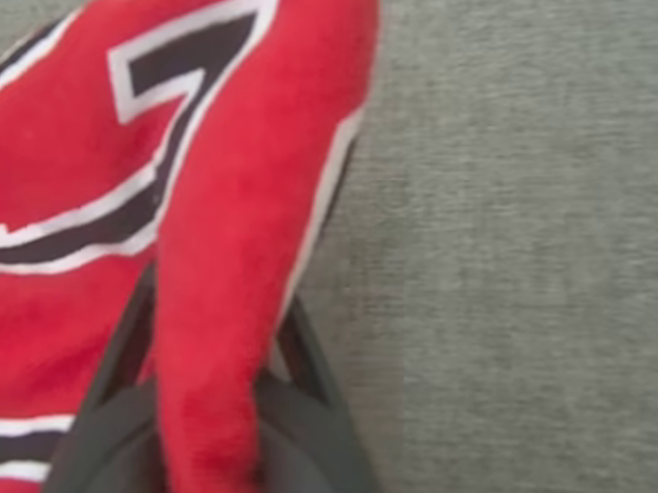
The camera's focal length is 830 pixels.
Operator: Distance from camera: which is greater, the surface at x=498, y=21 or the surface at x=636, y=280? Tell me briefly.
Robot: The surface at x=498, y=21, it's more distant.
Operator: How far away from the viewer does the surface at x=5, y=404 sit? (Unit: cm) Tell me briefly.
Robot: It's roughly 12.8 cm from the lens.
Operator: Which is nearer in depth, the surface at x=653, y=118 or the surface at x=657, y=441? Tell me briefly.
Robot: The surface at x=657, y=441 is the nearer one.
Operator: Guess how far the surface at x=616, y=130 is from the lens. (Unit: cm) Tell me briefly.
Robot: Depth: 13.8 cm.
